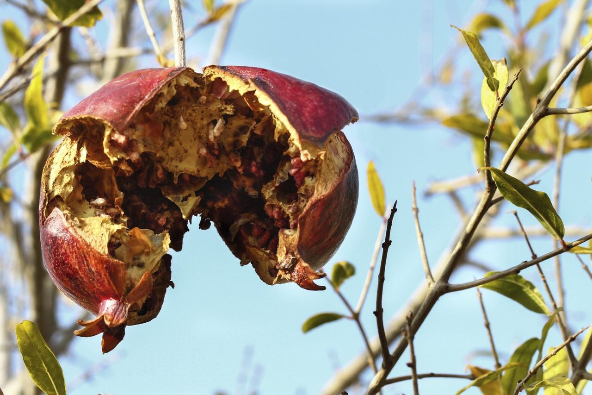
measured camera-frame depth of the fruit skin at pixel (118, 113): 30cm
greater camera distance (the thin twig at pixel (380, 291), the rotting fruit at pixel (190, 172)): the rotting fruit
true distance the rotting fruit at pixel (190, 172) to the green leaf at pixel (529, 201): 11cm
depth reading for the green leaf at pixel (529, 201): 31cm
